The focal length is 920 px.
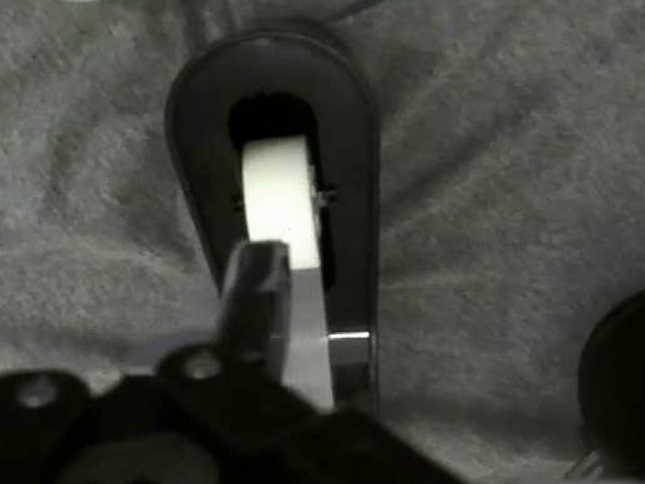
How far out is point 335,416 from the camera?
0.324ft

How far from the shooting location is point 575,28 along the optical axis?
1.030 ft

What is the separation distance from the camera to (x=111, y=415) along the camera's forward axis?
115mm

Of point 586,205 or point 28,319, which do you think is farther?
point 28,319

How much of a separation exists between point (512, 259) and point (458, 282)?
0.074ft

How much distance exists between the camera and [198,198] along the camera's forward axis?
11.18 inches

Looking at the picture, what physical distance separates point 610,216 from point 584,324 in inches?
1.88

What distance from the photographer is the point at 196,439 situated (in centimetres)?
11.0

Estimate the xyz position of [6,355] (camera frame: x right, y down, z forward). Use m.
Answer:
(-0.124, 0.044, 0.374)

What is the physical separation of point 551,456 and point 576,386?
3.8cm

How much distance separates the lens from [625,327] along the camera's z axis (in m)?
0.342

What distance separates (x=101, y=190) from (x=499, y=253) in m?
0.151

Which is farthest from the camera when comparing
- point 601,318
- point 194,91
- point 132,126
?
point 601,318

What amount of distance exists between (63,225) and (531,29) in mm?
185

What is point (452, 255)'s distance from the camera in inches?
13.89

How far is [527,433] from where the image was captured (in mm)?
390

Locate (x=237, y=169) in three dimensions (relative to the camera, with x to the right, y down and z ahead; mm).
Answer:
(-25, -22, 277)

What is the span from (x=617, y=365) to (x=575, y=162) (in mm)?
75

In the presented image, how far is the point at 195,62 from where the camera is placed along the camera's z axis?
0.259 metres

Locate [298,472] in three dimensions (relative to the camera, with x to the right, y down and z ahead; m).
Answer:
(-0.002, 0.022, 0.090)

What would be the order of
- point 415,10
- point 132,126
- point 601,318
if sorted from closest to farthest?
point 415,10 < point 132,126 < point 601,318

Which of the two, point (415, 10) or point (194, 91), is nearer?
point (194, 91)

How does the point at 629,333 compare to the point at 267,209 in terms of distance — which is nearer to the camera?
the point at 267,209
